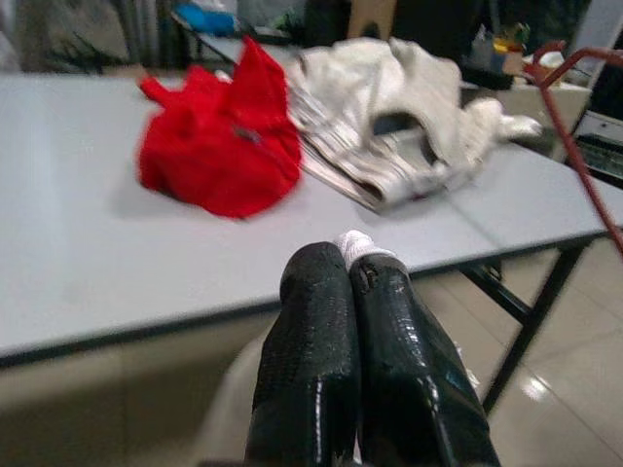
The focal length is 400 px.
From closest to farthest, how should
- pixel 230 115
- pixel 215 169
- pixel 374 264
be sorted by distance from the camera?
pixel 374 264, pixel 215 169, pixel 230 115

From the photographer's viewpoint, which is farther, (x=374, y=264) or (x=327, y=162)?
(x=327, y=162)

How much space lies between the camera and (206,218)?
36.5 centimetres

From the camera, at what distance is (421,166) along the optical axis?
429 mm

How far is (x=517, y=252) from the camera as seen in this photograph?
377mm

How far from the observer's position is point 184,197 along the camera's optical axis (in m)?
0.373

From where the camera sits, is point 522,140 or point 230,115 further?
point 522,140

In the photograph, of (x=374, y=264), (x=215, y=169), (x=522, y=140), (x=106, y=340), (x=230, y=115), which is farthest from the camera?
(x=522, y=140)

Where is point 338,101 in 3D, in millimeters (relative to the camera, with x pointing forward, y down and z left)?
(542, -185, -37)

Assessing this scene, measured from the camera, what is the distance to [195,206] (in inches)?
14.92

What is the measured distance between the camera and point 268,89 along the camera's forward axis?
52.1 centimetres

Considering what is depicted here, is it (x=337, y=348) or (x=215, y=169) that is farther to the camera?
(x=215, y=169)

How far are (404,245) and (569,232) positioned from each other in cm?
20.0

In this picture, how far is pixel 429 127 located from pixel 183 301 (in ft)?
1.060

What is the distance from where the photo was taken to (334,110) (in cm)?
54.0

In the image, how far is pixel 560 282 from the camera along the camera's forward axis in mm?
605

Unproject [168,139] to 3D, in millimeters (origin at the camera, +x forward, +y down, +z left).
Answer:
(394, -96, 143)

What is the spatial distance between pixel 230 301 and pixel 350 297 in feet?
0.707

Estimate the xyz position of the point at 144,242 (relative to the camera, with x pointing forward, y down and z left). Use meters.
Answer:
(0.322, 0.006, 0.137)

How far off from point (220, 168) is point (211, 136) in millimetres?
36

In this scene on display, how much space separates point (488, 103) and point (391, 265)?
67.2 centimetres

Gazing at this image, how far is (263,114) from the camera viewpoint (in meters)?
0.505

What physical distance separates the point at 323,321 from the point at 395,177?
34.9 cm
